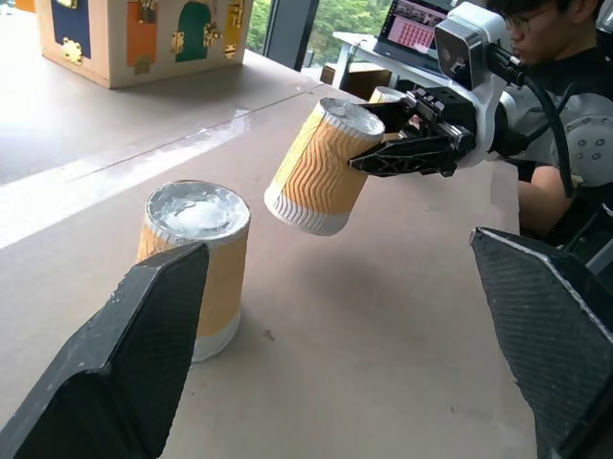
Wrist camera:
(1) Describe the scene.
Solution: A robot arm's black gripper holds a tilted, ridged paper cup over a brownish table, while another cup stands nearby between the jaws of the gripper in the foreground. A box with colorful little doors sits at the back of the table. A person wearing glasses sits at the right, with a laptop on a white desk and greenery outside the windows behind.
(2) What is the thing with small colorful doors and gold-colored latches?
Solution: A box
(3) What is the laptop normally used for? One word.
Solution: Computing
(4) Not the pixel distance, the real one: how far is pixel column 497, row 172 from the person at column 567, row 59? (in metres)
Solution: 0.416
